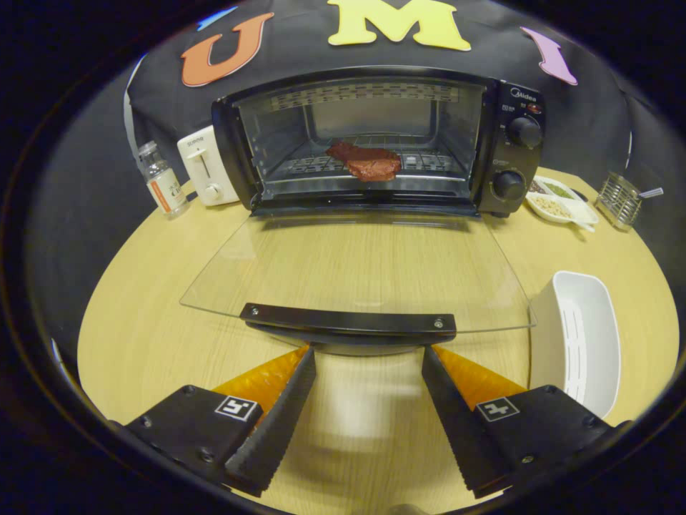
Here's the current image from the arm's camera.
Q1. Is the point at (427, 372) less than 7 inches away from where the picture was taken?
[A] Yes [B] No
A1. [A]

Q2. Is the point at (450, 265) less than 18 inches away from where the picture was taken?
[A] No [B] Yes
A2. [B]

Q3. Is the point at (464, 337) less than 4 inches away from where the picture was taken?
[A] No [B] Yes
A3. [A]

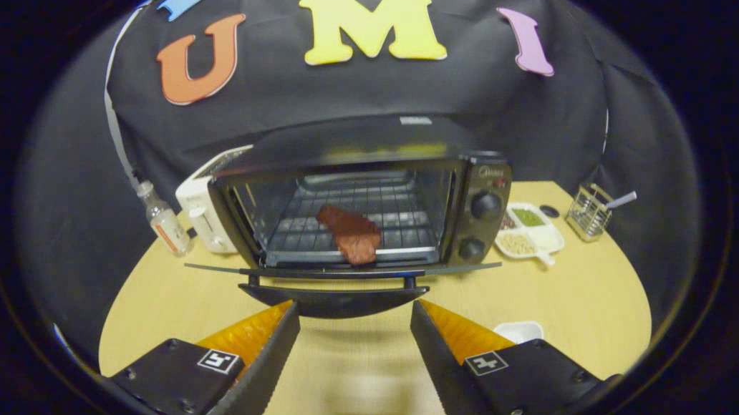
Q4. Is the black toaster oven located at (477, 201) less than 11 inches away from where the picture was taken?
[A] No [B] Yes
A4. [B]

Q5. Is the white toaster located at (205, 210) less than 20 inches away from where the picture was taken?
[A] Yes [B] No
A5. [A]

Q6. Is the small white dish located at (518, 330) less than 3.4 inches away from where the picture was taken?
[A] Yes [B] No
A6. [B]

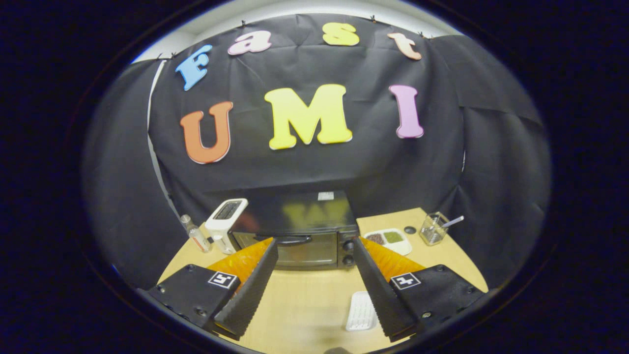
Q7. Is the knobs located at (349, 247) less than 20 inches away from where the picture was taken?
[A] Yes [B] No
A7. [A]

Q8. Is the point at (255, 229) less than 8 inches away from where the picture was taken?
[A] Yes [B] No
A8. [B]

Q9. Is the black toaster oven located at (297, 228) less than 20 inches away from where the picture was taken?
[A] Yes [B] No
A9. [A]

